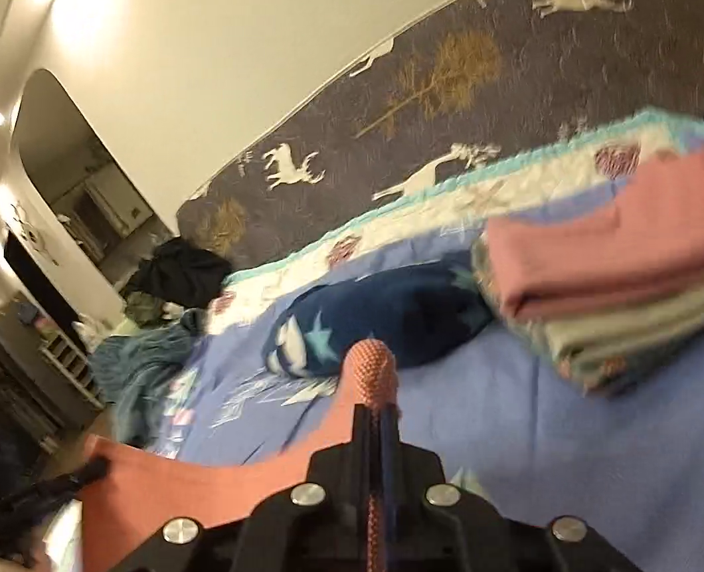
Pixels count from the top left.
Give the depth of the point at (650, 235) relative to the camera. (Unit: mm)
199 mm.
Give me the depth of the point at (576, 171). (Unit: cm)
Looks like 59.3 cm.
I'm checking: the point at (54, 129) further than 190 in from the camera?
No
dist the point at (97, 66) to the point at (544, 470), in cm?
Around 226.2 cm.
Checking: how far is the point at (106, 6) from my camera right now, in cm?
It's roughly 131.4 cm from the lens.
